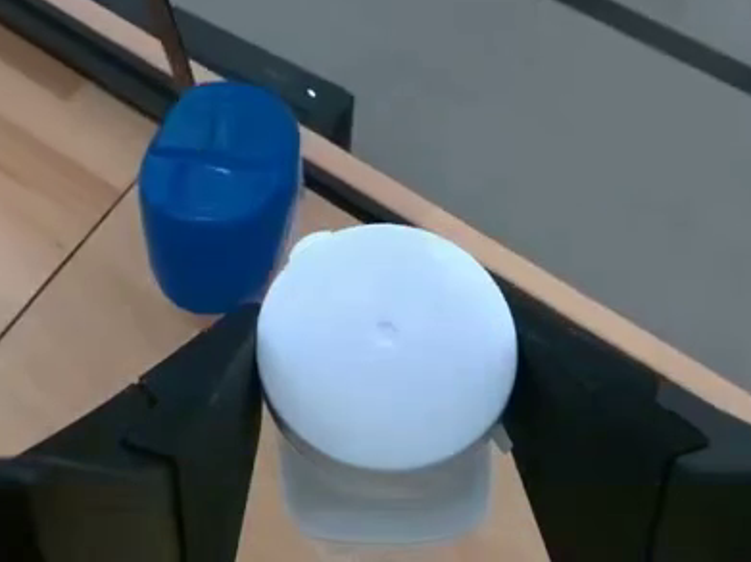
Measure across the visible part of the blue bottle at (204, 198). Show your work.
True span ~ 4.0 cm
Opposite edges: (141, 198), (296, 198)
Span in pixels = 296 - 141 = 155 px
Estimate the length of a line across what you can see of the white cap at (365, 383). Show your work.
True span ~ 3.5 cm
Opposite edges: (264, 383), (511, 383)
Span in pixels = 511 - 264 = 247 px
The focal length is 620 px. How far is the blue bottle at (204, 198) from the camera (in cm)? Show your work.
Distance = focal length * true span / span in pixels = 620 * 4.0 / 155 = 16.0 cm
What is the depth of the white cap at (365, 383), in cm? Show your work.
Distance = focal length * true span / span in pixels = 620 * 3.5 / 247 = 8.8 cm
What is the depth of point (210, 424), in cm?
7.0
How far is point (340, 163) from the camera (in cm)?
29.7
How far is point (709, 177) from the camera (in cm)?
123.6
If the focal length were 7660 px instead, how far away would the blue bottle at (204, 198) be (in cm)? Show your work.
Distance = focal length * true span / span in pixels = 7660 * 4.0 / 155 = 197.7 cm
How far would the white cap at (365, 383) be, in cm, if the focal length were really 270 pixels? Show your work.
Distance = focal length * true span / span in pixels = 270 * 3.5 / 247 = 3.8 cm
